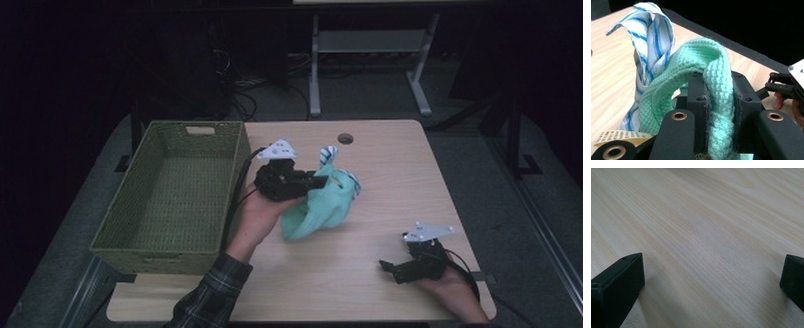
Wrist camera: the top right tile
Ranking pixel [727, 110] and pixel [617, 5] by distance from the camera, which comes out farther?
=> Pixel [617, 5]
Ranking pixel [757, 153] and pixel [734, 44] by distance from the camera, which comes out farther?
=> Pixel [734, 44]
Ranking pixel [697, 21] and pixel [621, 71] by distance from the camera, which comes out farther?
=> Pixel [697, 21]
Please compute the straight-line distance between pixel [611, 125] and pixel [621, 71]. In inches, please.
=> Roughly 5in
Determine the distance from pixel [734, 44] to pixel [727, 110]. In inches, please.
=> Roughly 55in
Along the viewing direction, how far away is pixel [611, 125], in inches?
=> Roughly 11in
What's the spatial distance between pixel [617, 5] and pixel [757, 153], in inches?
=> Roughly 65in
